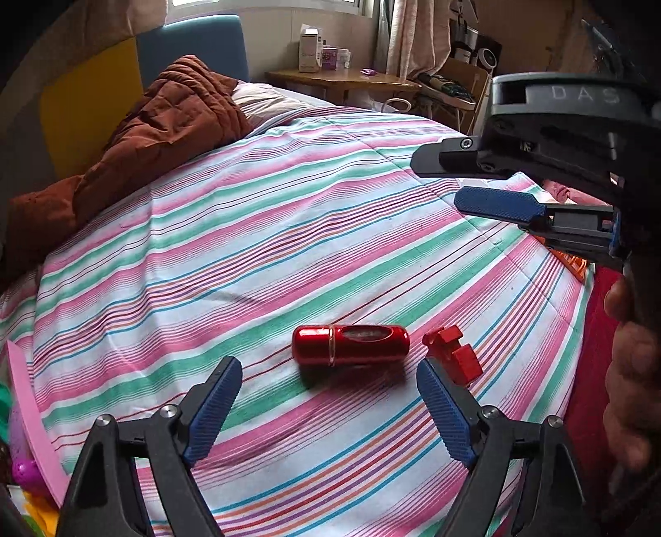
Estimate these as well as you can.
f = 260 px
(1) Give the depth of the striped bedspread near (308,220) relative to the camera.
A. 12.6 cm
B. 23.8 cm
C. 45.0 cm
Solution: B
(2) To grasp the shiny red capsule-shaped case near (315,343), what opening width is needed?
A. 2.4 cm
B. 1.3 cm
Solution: A
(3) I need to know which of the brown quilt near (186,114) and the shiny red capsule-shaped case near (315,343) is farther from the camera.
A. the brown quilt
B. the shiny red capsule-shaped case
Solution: A
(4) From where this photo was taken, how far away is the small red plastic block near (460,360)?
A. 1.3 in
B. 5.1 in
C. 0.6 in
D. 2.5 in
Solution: B
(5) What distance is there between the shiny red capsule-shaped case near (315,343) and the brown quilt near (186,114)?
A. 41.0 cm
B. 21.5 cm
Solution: A
